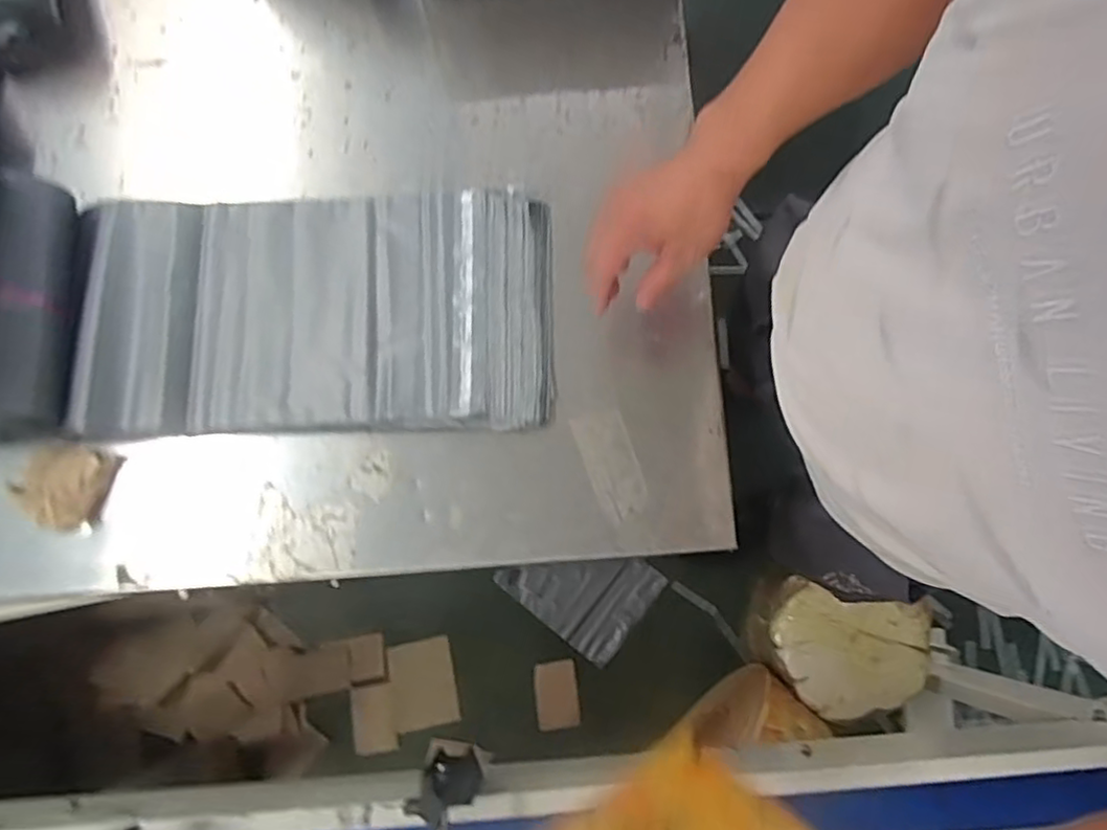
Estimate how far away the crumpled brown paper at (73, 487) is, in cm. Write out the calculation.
Opposite edges: (6, 483), (114, 483)
Real span ≈ 9.8 cm
Span in the image = 114 − 6 = 108 px
Focal length ≈ 670 px
Distance from the camera = focal length × real span / span in the image = 670 × 9.8 / 108 = 60.8 cm
